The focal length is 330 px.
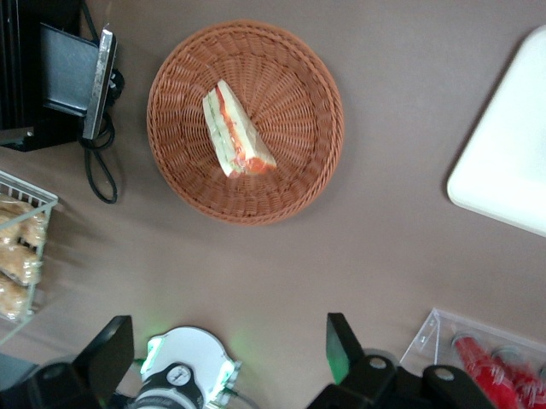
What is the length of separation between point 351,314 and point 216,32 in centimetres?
53.6

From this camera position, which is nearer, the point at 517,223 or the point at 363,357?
the point at 363,357

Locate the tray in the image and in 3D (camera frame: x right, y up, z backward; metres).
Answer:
(502, 162), at (0.352, 0.072, -0.508)

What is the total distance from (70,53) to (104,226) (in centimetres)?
30.7

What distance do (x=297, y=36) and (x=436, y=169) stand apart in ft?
0.976

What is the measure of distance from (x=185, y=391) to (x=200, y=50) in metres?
0.571

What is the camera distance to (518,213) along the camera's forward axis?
53.2 centimetres

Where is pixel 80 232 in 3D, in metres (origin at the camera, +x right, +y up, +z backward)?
(-0.382, -0.046, -0.645)

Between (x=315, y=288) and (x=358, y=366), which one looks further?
(x=315, y=288)

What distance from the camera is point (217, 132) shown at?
1.504 ft

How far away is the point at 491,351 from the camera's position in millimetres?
630

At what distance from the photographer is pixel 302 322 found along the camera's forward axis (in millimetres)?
658

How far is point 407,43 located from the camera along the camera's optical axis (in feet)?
1.542

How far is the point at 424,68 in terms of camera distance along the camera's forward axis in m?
0.478

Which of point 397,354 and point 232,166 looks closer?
point 232,166

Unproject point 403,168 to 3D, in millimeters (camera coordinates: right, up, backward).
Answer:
(206, 65, -531)

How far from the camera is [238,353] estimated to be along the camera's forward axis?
0.705 meters

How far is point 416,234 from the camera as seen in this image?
1.863 feet
